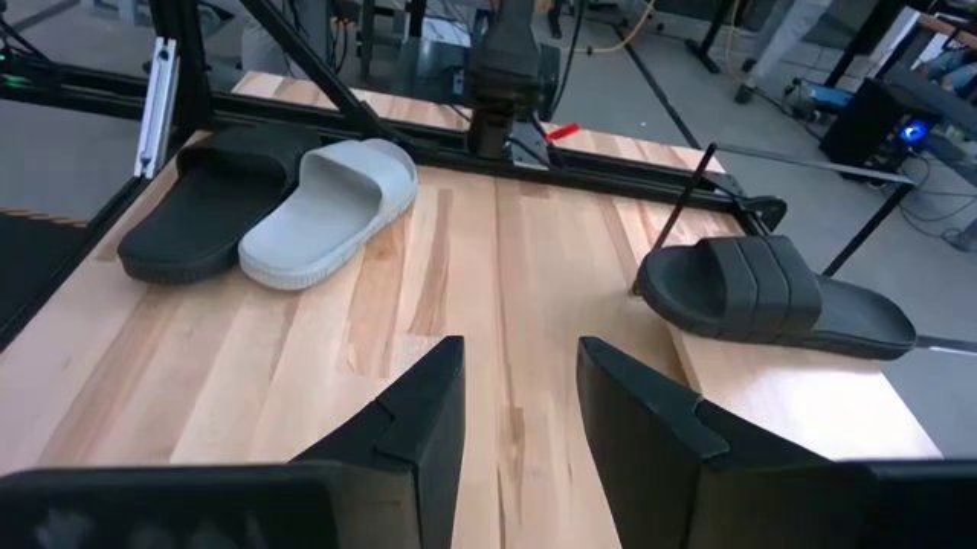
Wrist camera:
1. Is the light grey slide at column 354, row 192 on the gripper's right or left side?
Left
2. Please say if the wide strap at column 771, row 292 is on the left or right of the tool.
Right
3. How much further along its pointing direction must the tool tip go to reach the level of the dark grey slide at column 735, row 288?
Approx. 285 mm
4. Which way, and how far, should the hand shift sideways to be centered on the dark grey slide at column 735, row 288?
196 mm right
5. Along the viewing direction, how far away is the wide strap at column 771, row 292?
Approx. 409 mm
